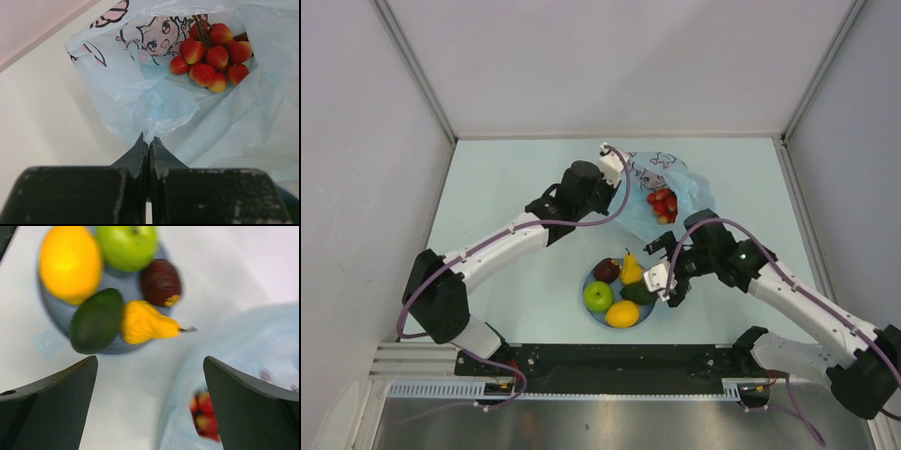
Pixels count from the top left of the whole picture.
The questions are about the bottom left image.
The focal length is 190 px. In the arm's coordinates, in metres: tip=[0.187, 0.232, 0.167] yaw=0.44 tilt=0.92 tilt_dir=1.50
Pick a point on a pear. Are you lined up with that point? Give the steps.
Pear: at (145, 323)
Going straight down, the gripper lands at: (110, 343)
Offset right in the image ≈ 0.044 m
Offset up in the image ≈ 0.023 m
Image right, in the arm's axes = (cos(yaw), sin(yaw)) = (cos(0.44), sin(0.44)) = (0.905, 0.426)
Image up, in the arm's axes = (-sin(yaw), cos(yaw)) = (-0.426, 0.905)
Move = offset right × image right + offset up × image up = 0.044 × (0.905, 0.426) + 0.023 × (-0.426, 0.905) = (0.030, 0.040) m
Target = tip + move = (0.187, 0.232) + (0.030, 0.040) = (0.217, 0.272) m
Length of the move = √(0.030² + 0.040²) = 0.050 m
Lined up (within 0.02 m)? 0.050 ≥ 0.02, so no
